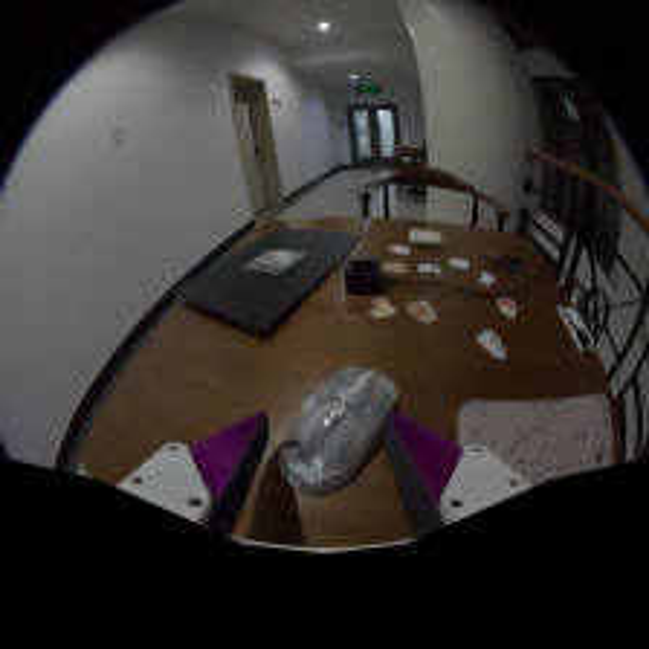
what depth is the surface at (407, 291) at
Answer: 351 mm
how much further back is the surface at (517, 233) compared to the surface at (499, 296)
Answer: 798 mm
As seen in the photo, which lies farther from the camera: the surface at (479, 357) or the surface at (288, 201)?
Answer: the surface at (288, 201)
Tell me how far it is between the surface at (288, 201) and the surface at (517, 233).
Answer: 3479 mm
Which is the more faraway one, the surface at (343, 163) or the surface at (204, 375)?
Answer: the surface at (343, 163)
